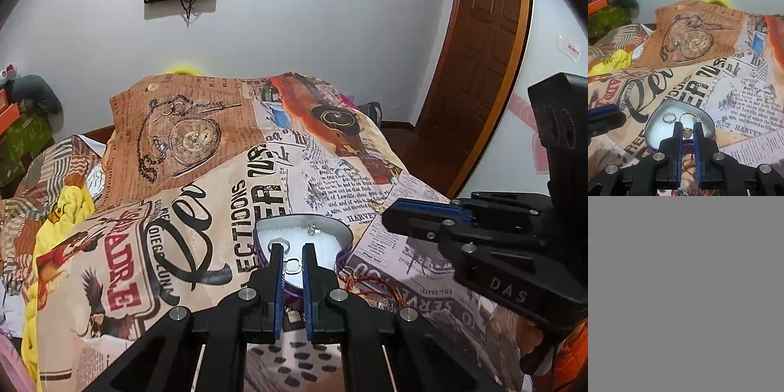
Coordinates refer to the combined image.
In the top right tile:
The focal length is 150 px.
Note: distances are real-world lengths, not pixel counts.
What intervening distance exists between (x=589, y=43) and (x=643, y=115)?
1799mm

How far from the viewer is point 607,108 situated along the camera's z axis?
0.465 ft

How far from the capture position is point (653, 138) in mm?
202

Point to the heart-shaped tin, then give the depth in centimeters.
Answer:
[660,128], 22.3 centimeters

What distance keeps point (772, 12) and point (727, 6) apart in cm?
42.2

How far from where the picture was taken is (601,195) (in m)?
0.049

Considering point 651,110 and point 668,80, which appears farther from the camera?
point 668,80

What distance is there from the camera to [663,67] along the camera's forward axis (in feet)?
1.676

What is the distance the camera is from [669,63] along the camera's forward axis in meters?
0.537

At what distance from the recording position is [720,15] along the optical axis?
609 millimetres

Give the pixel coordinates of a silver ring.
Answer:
(669,117)

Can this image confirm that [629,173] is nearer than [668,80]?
Yes

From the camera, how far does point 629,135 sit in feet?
0.820

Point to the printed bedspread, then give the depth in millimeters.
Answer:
[762,87], 283 millimeters

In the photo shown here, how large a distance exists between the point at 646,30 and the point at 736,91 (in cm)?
85.1

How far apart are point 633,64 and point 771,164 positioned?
0.599 m

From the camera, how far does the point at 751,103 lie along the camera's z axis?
0.861 ft

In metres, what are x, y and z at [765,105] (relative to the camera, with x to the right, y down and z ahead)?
(0.149, 0.015, 0.255)

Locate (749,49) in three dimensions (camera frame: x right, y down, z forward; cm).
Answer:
(21.2, -16.0, 45.1)

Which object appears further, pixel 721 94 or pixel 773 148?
pixel 721 94
